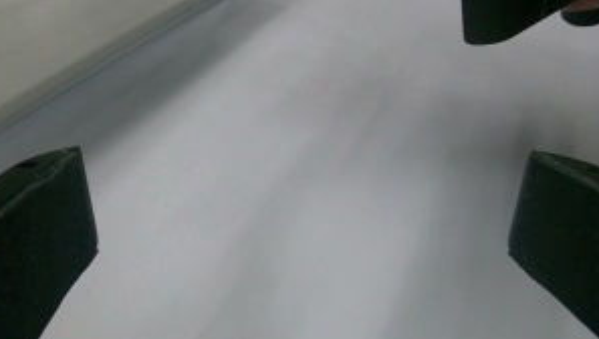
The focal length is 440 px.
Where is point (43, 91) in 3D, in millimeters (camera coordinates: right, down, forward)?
(-131, -40, 215)

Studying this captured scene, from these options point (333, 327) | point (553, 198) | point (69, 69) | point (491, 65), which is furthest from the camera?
point (491, 65)

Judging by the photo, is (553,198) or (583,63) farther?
(583,63)

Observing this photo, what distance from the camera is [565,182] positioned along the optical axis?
0.262ft

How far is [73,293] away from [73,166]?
110mm

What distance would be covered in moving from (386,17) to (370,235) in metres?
0.22

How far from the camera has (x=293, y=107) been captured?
0.869ft

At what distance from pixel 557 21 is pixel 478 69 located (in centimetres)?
14.6

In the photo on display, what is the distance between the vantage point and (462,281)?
0.21 metres

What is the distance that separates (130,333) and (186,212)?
2.33 inches

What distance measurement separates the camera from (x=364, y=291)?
0.632ft

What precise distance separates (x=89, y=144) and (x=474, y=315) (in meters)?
0.20

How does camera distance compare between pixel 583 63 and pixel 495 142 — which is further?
pixel 583 63

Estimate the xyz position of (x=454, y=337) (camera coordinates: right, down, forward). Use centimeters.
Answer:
(6.5, 7.1, 18.8)

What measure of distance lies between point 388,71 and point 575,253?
0.812 feet

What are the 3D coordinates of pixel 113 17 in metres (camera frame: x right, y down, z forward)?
(-0.114, -0.093, 0.261)

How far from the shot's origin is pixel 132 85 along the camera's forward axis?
24.7 cm

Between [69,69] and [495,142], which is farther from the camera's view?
[495,142]

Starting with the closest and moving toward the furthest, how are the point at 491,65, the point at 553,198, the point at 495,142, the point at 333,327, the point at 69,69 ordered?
the point at 553,198 → the point at 333,327 → the point at 69,69 → the point at 495,142 → the point at 491,65

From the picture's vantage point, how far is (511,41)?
1.233 ft

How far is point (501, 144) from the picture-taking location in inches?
11.13

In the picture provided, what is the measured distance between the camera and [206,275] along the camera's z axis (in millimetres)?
182

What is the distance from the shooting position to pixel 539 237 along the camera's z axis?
3.35 inches
